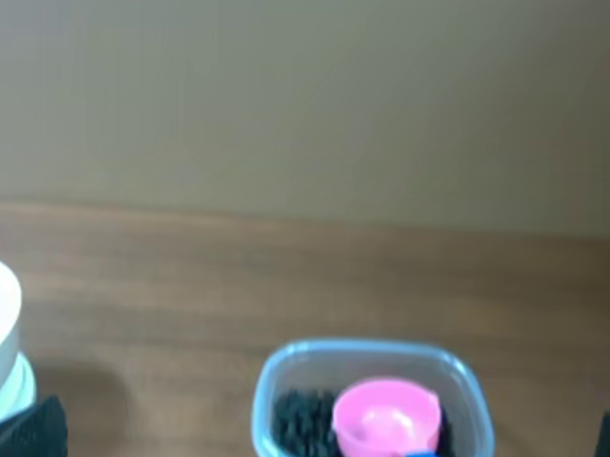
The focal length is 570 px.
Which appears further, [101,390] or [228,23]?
[228,23]

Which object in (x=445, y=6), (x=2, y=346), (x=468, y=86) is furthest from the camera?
(x=468, y=86)

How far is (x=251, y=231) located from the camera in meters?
0.690

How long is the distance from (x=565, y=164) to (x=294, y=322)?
15.58 inches

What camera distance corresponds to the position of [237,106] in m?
0.648

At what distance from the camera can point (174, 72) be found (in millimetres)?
628

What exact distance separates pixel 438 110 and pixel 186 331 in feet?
1.216

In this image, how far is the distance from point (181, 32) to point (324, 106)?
172 mm

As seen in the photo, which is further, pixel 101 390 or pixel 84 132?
pixel 84 132

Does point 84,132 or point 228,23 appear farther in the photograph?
point 84,132

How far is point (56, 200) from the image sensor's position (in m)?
0.714

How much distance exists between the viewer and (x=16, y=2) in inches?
23.35

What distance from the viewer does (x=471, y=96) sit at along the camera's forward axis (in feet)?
2.090

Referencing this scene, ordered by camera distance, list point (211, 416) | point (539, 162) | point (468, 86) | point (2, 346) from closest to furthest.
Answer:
point (2, 346)
point (211, 416)
point (468, 86)
point (539, 162)

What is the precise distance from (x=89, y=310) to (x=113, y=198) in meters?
0.197

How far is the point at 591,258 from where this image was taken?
693 mm

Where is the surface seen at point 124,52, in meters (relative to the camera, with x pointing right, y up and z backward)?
(-0.193, 0.189, -0.618)

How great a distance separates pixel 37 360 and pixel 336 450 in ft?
0.898

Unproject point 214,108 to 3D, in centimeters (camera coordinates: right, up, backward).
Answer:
(-10.2, 13.7, -64.9)

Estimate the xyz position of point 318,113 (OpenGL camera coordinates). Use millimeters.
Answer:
(17, 132, -651)

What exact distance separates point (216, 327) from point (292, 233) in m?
0.186

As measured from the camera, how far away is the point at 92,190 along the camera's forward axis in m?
0.707

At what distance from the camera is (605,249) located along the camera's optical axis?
712mm
